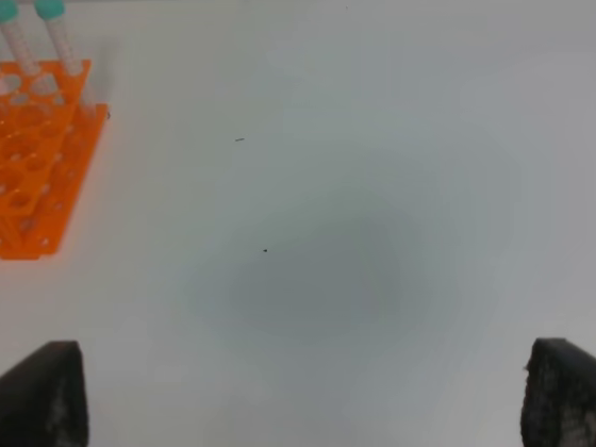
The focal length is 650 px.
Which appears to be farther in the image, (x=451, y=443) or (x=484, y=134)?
(x=484, y=134)

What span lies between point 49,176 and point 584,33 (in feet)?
1.663

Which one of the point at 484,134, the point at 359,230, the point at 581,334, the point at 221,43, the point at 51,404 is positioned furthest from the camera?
the point at 221,43

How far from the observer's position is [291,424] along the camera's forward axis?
0.389 m

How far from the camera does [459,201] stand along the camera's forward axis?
1.638 feet

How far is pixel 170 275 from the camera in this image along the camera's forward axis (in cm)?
46.0

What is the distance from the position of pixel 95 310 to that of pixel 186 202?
4.33 inches

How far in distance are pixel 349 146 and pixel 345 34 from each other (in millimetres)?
159

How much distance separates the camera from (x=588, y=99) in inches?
22.49

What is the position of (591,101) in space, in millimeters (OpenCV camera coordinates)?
(253, -105, 570)

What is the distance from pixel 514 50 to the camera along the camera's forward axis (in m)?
0.619

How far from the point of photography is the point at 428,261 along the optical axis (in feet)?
1.523

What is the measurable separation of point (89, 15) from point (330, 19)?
0.249 meters

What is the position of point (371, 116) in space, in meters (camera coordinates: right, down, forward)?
(0.064, -0.093, 0.564)

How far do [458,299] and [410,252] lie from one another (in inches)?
1.91

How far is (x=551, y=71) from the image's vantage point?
1.959ft

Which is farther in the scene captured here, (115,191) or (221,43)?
(221,43)

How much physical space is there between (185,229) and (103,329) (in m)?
0.097

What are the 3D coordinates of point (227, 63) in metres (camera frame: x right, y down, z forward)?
(-0.067, -0.153, 0.617)

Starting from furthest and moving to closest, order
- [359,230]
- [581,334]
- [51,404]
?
[359,230] → [581,334] → [51,404]

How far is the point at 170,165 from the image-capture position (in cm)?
53.1

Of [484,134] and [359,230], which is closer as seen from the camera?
[359,230]

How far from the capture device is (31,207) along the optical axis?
43.6 centimetres
